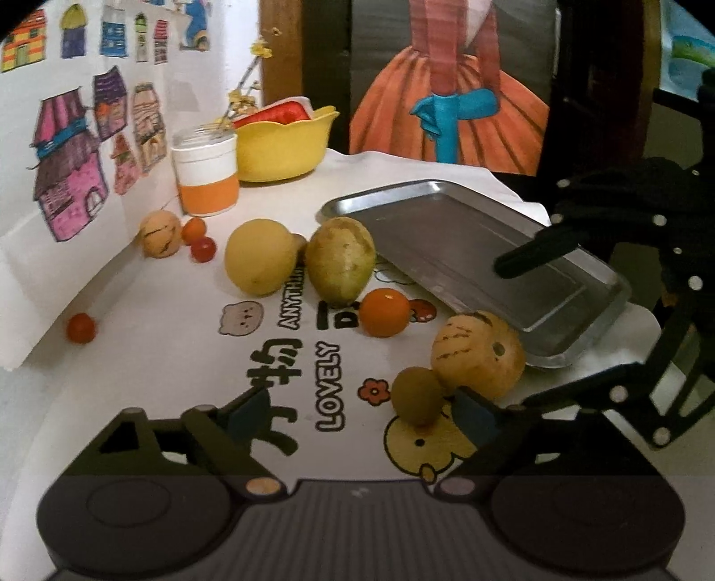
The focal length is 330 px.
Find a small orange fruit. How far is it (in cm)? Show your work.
Pixel: (385, 311)
Opposite edges: (358, 312), (411, 312)
Apparent span = 411 - 358 = 53 px
True span: about 3.4 cm
Distance = focal length * true span / apparent span = 330 * 3.4 / 53 = 21.2 cm
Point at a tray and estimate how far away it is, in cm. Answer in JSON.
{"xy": [443, 233], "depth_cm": 34.2}
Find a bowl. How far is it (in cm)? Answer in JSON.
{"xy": [271, 152], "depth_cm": 40.8}
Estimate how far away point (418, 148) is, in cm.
83.2
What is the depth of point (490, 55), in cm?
65.4
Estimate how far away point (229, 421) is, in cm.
10.5
